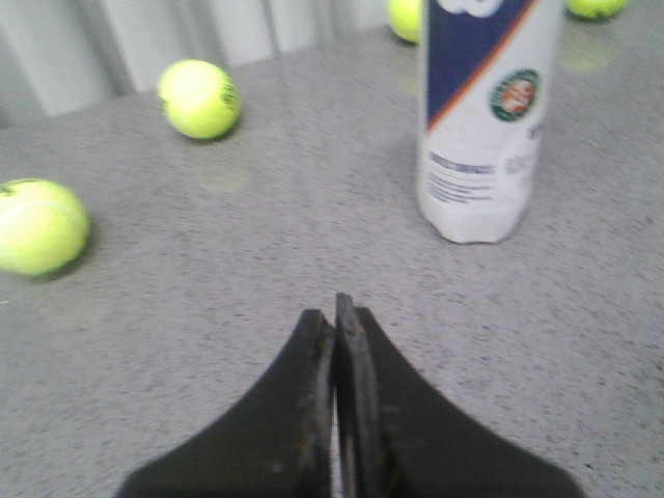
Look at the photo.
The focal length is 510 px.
Input: How much more depth does the spot at (408, 137) have than the spot at (181, 293) in millimeters? Tell me briefly.
Output: Roughly 87 mm farther from the camera.
Input: How much more depth does the spot at (94, 146) have than the spot at (499, 363) in millimeters? Tell me briefly.
Output: Roughly 221 mm farther from the camera.
Input: Determine the distance from the spot at (94, 146) to the spot at (408, 137). Answer in millimeters. Tell me briefly.
Output: About 302 mm, straight-line.
Input: Need depth of the spot at (301, 149) from the camera. Answer in millimeters. Tell me briefly.
Output: Maybe 449 mm.
Input: Where along the depth axis is the spot at (194, 162), counting from the camera in millimeters? Tell me briefly.
Output: Around 458 mm.
Input: Tell me the distance between the camera and the spot at (256, 123). Answer in millimeters. Tell me briefly.
Output: About 489 mm.
